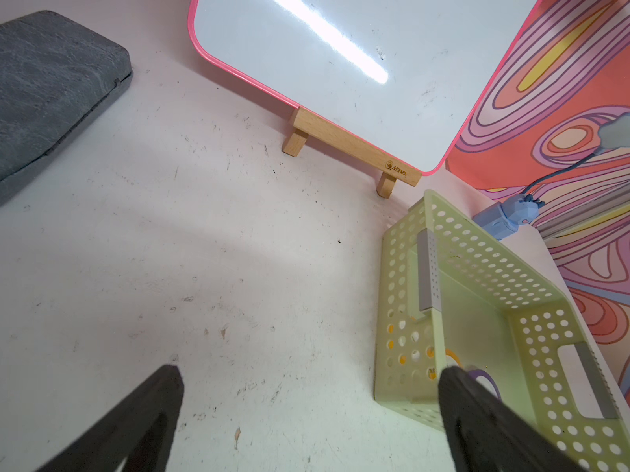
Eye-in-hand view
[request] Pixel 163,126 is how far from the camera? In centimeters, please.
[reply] 25.0
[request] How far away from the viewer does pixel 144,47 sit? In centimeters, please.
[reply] 28.0
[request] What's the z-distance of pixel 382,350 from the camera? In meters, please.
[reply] 0.254
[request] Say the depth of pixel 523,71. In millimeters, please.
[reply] 484
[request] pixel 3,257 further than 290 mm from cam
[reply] Nope
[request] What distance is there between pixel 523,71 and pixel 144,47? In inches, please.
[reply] 24.0
